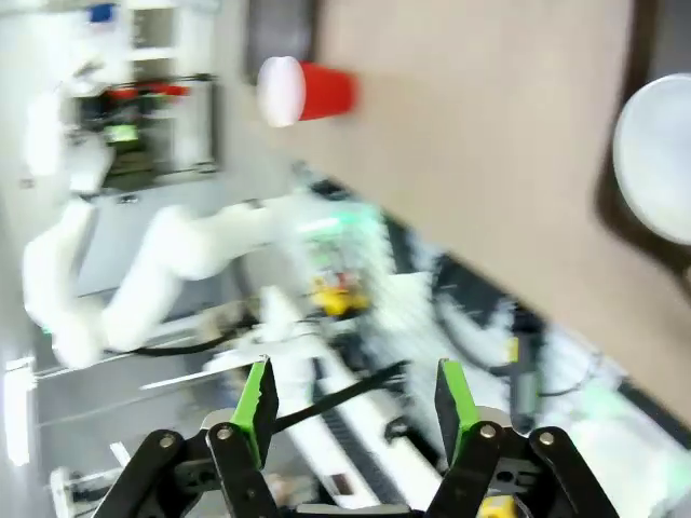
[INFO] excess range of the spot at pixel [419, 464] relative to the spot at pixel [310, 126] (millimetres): 125
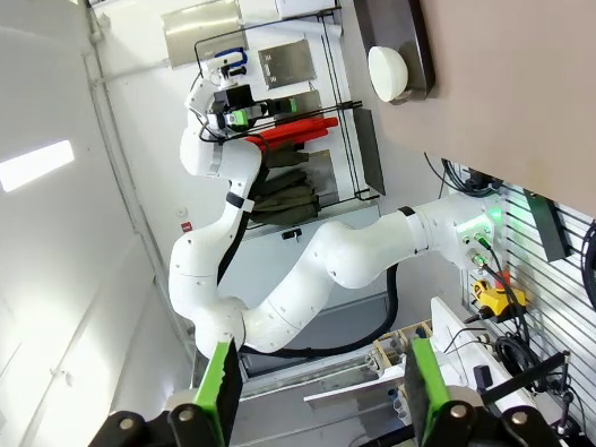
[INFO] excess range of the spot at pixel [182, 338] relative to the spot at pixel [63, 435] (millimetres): 2261
